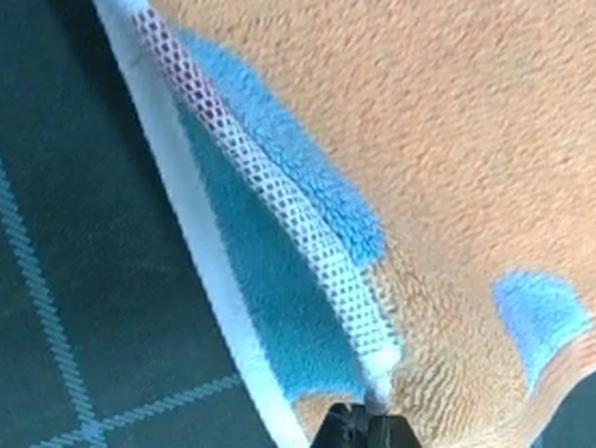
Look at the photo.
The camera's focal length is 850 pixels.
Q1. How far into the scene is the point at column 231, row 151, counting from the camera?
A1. 137mm

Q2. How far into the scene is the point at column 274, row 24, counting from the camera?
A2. 145mm

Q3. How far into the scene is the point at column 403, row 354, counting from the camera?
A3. 159mm

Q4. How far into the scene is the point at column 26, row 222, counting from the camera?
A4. 147mm

